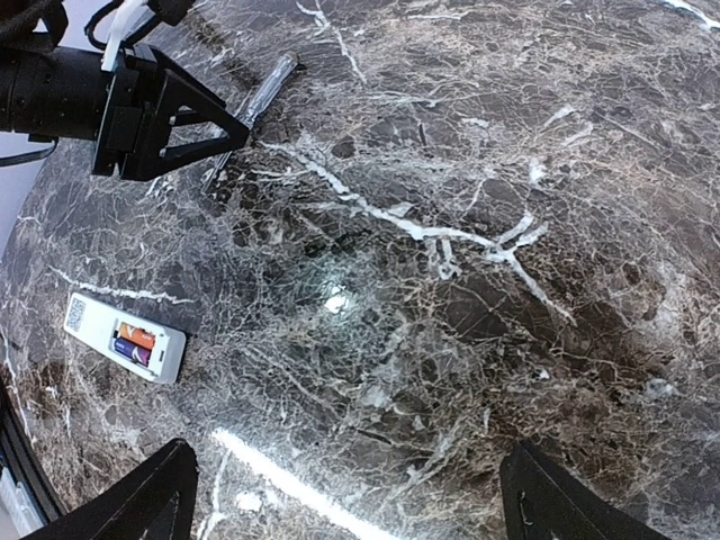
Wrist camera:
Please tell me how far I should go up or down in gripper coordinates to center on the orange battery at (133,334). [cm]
down: 4.9 cm
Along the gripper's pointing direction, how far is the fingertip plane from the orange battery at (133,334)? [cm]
12.5 cm
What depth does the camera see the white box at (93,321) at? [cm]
25.0 cm
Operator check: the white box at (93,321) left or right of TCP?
left
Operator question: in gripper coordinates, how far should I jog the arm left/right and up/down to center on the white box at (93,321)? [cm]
left: 19.7 cm, then down: 5.5 cm
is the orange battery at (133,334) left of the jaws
yes
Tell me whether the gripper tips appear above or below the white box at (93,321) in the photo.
below
